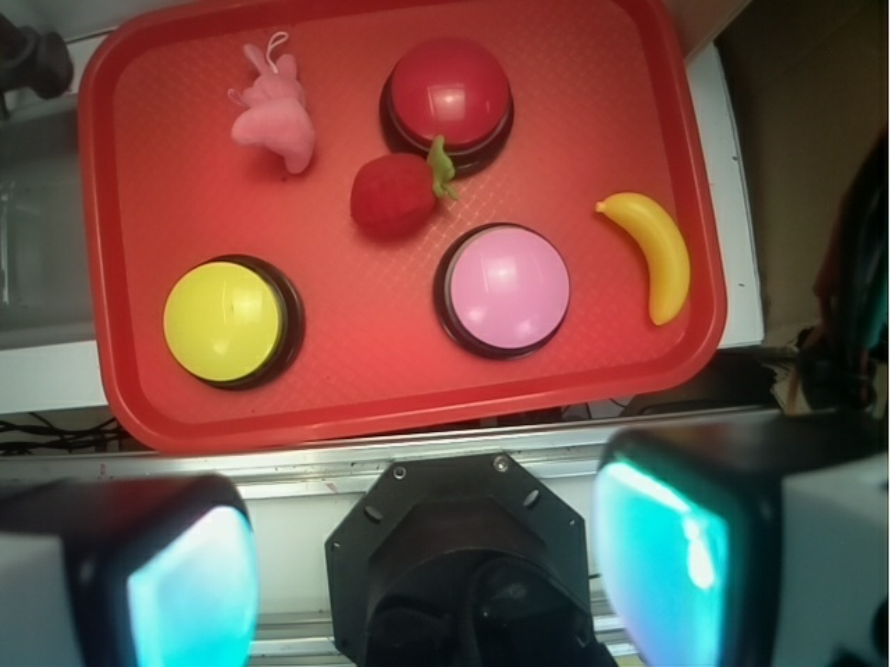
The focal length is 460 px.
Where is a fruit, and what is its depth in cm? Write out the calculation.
Location: (391, 195)
Edges: (351, 210), (452, 176)
Apparent size = sqrt((452 - 351)^2 + (210 - 176)^2) = 107 px
Actual size: about 6.6 cm
Depth = focal length * actual size / apparent size = 460 * 6.6 / 107 = 28.4 cm
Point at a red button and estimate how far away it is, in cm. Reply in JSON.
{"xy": [449, 93], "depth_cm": 26.9}
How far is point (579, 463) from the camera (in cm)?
27.8
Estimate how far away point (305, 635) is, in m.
0.287
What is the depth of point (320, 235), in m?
0.306
